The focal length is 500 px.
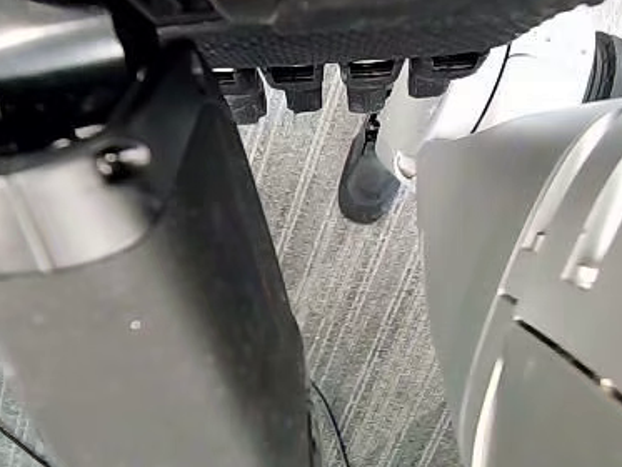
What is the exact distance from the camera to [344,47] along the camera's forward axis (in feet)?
0.26

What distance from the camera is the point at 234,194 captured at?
0.06 m

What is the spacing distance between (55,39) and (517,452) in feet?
0.36

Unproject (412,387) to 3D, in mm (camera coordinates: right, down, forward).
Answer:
(134, 204, 676)

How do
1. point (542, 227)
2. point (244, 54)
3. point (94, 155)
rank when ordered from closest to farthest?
point (94, 155) → point (244, 54) → point (542, 227)

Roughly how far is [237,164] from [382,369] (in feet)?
2.12

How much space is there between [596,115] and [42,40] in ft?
0.44

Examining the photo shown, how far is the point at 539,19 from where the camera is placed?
63 millimetres

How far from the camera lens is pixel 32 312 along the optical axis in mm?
49

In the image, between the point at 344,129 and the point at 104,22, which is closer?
the point at 104,22

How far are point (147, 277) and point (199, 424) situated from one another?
0.067 ft

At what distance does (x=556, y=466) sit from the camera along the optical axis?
95mm

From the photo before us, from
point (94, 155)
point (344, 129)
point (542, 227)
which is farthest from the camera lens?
point (344, 129)

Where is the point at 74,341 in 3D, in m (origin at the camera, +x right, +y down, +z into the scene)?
(-0.024, 0.011, 0.052)

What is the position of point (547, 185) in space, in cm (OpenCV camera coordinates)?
(6.1, -1.2, 12.8)

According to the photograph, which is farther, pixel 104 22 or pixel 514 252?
pixel 514 252

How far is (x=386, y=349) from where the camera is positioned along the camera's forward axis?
66.8cm

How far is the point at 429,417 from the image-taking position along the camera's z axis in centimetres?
68.3

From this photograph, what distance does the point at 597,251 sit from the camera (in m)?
0.10

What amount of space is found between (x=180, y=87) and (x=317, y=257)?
0.60 m

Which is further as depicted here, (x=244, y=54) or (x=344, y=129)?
(x=344, y=129)

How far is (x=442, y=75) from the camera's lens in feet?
0.35
